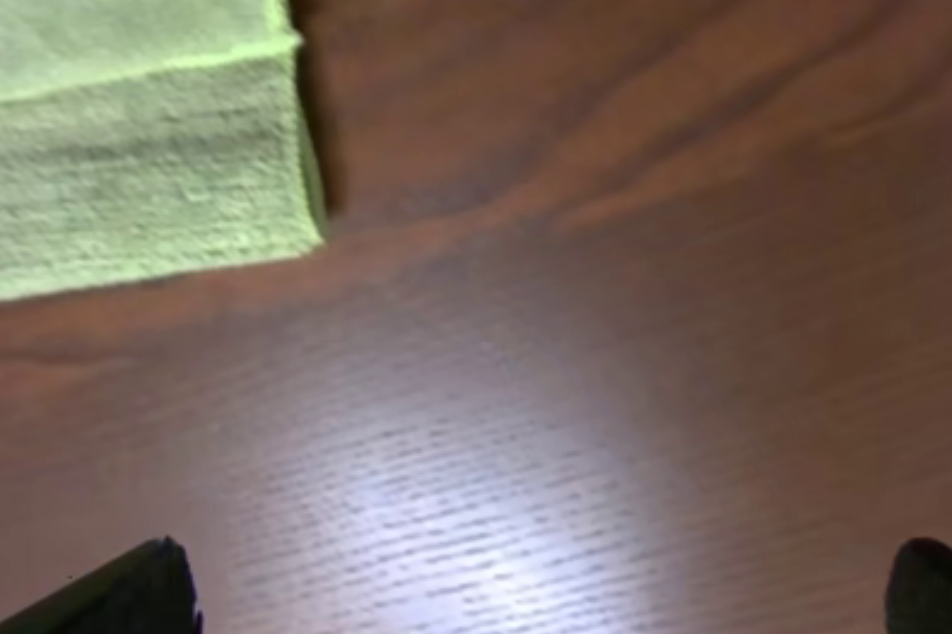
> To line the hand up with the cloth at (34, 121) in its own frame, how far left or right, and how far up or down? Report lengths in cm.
left: 14.3 and up: 2.9
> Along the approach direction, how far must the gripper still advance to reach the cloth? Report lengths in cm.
15.4
